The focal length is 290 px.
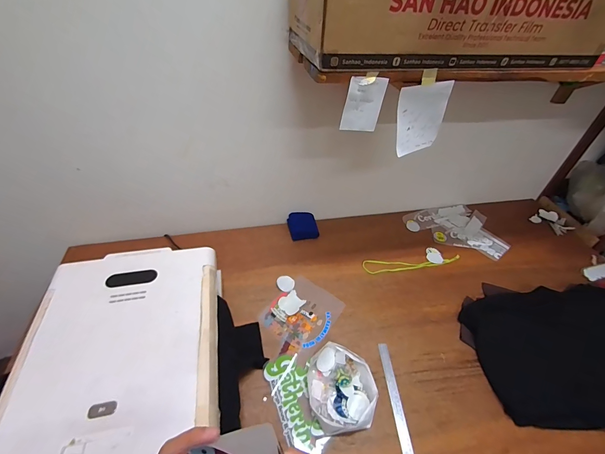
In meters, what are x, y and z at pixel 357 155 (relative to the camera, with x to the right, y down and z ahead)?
(0.216, -0.281, 1.145)

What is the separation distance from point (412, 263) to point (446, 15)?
77.8cm

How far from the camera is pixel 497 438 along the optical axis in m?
0.714

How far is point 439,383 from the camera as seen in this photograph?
2.606 ft

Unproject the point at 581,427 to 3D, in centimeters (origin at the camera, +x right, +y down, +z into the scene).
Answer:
(69.0, 49.7, 72.1)

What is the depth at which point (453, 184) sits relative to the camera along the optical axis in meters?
1.285

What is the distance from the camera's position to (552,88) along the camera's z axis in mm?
1046

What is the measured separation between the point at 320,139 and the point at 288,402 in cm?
84.9

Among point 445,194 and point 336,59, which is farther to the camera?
point 445,194

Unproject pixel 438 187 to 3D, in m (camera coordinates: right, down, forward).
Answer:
(0.598, -0.172, 1.281)

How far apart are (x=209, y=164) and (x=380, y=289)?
0.732m

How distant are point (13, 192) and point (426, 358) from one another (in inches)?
63.87

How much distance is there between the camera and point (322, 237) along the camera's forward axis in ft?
3.813

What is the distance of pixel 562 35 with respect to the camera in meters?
0.575

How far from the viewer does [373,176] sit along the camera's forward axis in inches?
47.12

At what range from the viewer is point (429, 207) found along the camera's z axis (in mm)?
1311

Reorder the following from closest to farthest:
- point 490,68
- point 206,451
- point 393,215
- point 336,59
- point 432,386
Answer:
point 206,451 → point 336,59 → point 490,68 → point 432,386 → point 393,215

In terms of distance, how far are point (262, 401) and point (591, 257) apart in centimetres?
135.2

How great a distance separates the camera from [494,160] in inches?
49.60

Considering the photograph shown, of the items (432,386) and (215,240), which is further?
(215,240)

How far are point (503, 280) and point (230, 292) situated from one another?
3.184 ft

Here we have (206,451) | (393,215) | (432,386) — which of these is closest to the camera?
(206,451)

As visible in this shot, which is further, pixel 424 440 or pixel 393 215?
pixel 393 215
